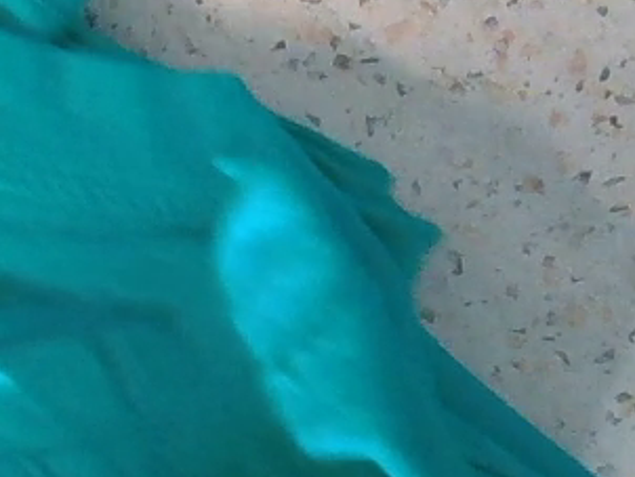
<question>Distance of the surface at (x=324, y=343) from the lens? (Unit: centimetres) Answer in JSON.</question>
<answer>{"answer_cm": 12.9}</answer>
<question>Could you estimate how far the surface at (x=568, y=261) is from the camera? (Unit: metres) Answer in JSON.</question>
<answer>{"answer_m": 0.152}</answer>
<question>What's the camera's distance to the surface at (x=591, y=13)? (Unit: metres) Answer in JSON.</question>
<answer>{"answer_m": 0.155}</answer>
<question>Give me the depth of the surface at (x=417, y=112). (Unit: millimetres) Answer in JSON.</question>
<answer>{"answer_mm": 153}</answer>
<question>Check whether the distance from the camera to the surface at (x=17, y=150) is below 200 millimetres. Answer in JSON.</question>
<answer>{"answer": true}</answer>
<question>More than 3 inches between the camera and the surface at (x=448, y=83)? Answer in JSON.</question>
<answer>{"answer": true}</answer>
